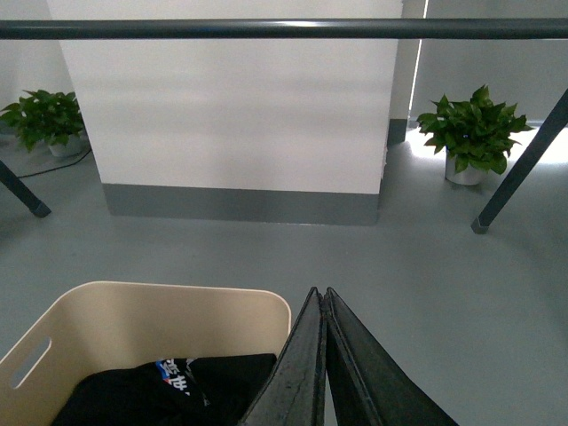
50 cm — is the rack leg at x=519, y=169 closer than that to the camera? Nope
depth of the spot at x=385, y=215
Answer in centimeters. 119.7 cm
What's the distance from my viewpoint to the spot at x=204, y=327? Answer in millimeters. 598 mm
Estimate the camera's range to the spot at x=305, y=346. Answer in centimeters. 7.4 cm
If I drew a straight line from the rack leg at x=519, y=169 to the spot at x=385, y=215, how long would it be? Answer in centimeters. 42.2 cm
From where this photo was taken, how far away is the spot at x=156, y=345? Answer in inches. 24.8 in
